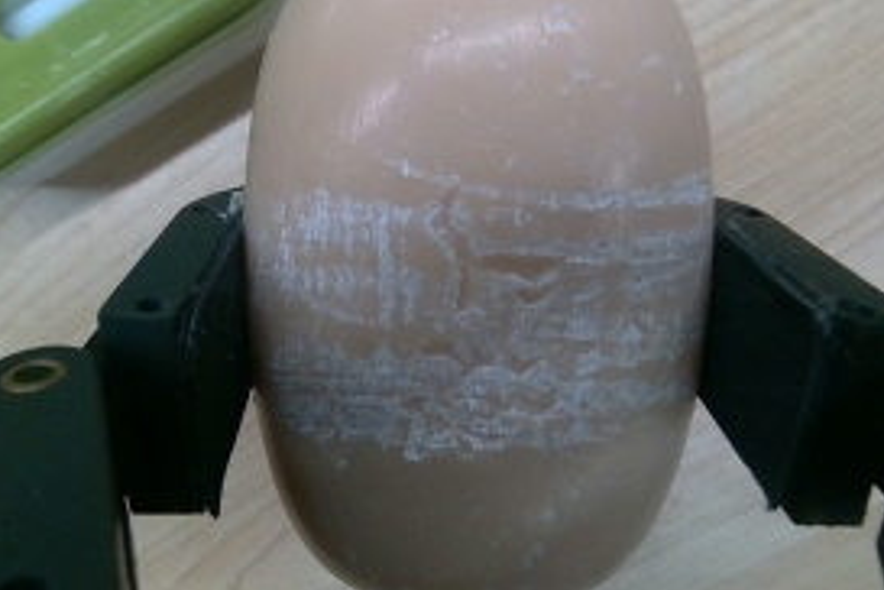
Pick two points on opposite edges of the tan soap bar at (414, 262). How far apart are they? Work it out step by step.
Physical span ≈ 4.8 cm
Edge pixels: (250, 262), (707, 262)
Span in the image = 707 − 250 = 457 px
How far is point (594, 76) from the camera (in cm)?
6.7
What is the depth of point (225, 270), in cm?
7.4
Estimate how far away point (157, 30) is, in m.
0.115
